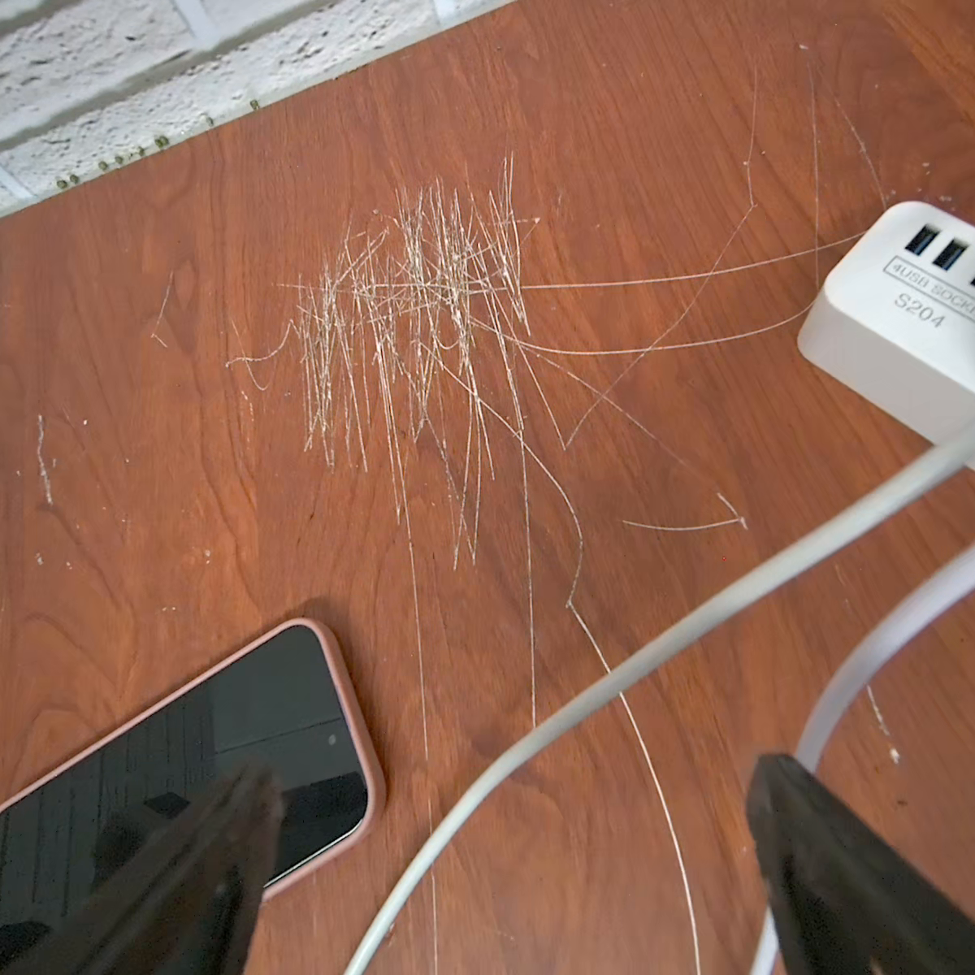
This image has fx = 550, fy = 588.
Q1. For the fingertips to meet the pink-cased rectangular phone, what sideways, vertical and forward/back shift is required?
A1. The move is 0.056 m left, 0.094 m down and 0.050 m forward.

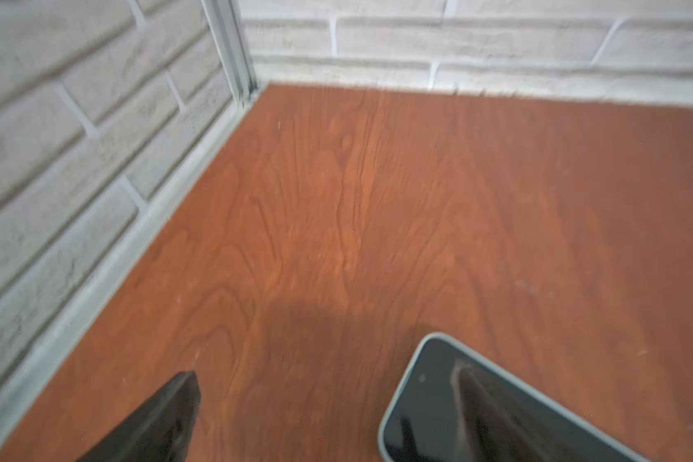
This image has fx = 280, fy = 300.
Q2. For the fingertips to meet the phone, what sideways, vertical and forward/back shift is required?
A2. The move is 0.044 m right, 0.007 m down and 0.007 m back.

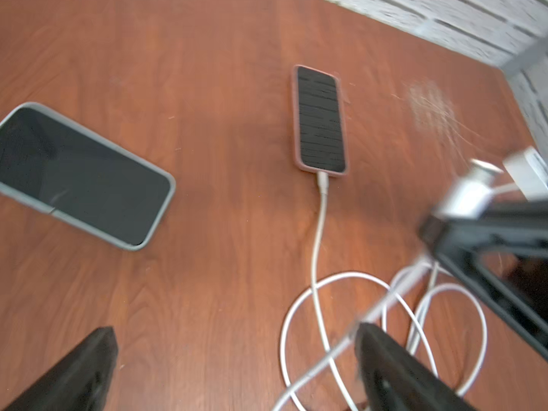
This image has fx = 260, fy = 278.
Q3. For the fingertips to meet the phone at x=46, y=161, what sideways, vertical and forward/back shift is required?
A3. The move is 0.163 m left, 0.008 m up and 0.143 m forward.

